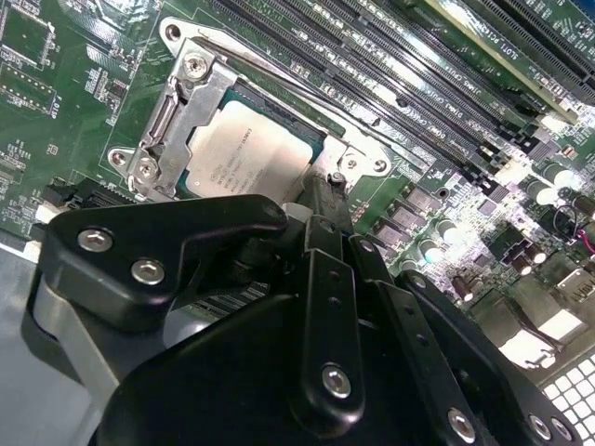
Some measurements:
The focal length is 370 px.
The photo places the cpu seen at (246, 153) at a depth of 14.6 cm.
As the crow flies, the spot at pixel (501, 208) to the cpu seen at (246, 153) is 11.7 cm.
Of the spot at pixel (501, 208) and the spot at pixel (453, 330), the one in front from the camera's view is the spot at pixel (453, 330).
